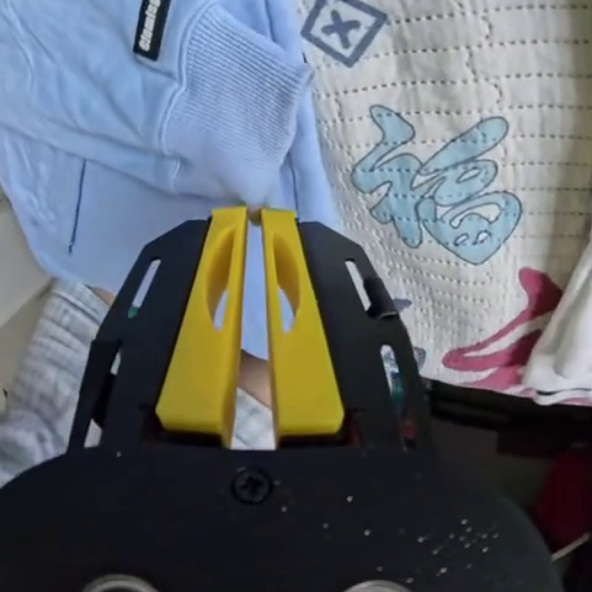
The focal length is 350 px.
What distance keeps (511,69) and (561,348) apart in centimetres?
21.6

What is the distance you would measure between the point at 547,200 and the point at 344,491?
219 millimetres

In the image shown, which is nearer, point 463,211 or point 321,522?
point 321,522

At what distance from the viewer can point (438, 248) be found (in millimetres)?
243

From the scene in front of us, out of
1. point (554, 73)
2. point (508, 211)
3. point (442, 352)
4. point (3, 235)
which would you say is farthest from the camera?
point (3, 235)

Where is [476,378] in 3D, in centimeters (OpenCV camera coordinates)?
(18.5, 9.0, 33.6)

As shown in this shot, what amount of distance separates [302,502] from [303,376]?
0.089 feet

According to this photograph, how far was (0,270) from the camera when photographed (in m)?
2.462

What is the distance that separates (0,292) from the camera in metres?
2.504

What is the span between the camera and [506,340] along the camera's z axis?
27.9 cm

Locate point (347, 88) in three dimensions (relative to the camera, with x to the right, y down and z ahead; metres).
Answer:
(0.034, -0.123, 0.184)

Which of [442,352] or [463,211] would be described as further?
[442,352]

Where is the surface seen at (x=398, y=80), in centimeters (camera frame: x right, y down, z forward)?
(6.2, -11.9, 17.0)

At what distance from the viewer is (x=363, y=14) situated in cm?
14.8

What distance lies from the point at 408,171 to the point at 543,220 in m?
0.099

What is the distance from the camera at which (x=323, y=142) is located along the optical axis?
21.9cm

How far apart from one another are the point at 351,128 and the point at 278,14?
8.4cm

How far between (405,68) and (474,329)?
0.218 m

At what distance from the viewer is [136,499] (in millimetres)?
49

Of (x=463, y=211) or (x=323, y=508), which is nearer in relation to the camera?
(x=323, y=508)

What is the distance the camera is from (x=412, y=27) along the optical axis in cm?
14.3

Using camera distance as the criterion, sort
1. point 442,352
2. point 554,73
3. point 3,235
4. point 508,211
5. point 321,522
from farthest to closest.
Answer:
point 3,235 → point 442,352 → point 508,211 → point 554,73 → point 321,522

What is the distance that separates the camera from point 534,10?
0.360ft
